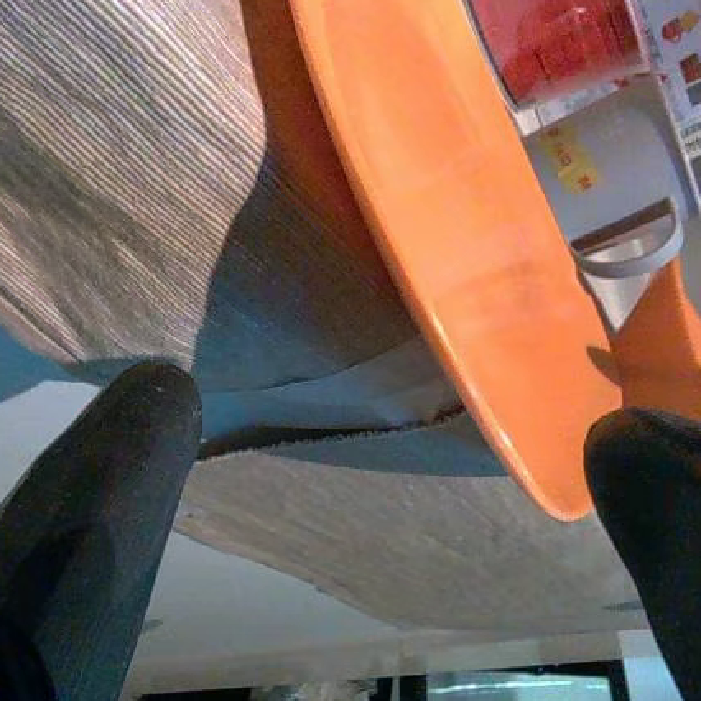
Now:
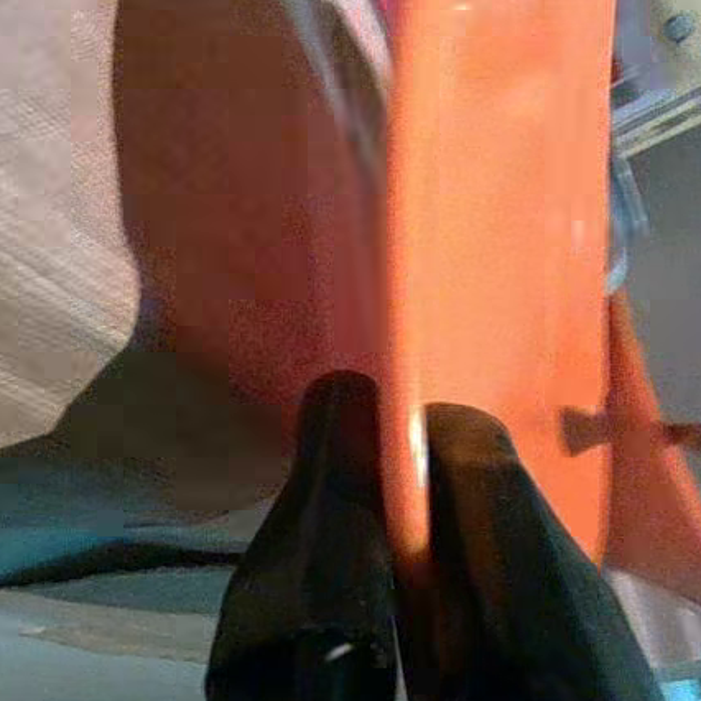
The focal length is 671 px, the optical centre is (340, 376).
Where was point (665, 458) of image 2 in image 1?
out of view
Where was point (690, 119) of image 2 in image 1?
out of view
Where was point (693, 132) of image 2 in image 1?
out of view
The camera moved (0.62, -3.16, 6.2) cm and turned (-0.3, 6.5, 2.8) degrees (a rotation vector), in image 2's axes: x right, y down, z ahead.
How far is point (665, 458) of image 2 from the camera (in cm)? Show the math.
In image 1: out of view, so can't triangulate
Depth by eye ≈ 25.7 cm
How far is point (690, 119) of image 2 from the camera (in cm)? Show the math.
In image 1: out of view, so can't triangulate
Depth by eye ≈ 46.4 cm
